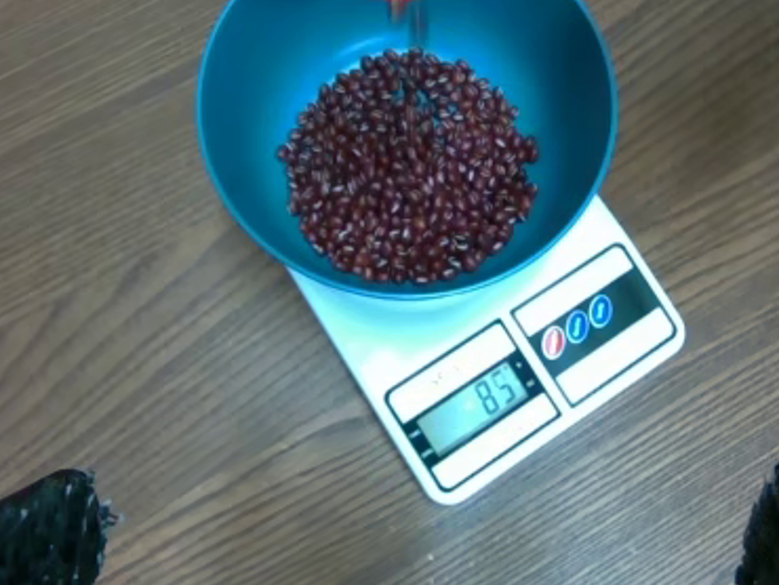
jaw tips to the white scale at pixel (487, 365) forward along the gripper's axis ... 8.0 in.
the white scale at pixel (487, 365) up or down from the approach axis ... Down.
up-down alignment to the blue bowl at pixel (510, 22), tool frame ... Up 1.4 in.
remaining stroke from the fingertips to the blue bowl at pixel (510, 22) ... 10.5 in.
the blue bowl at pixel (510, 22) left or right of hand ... Right.
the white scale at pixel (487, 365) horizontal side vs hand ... Right.
